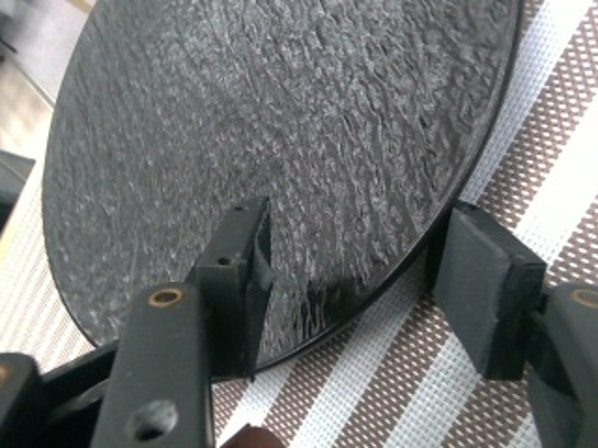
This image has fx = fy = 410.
The actual distance between the round black textured plate near (288, 122) and pixel (402, 307) is close to 6.7 cm.
From where the picture was taken, pixel (0, 176) is about 132.2 cm away.
From the viewpoint of this photo, the round black textured plate near (288, 122) is 13.0 cm away.
Pixel (107, 114) is at a depth of 18.5 cm.
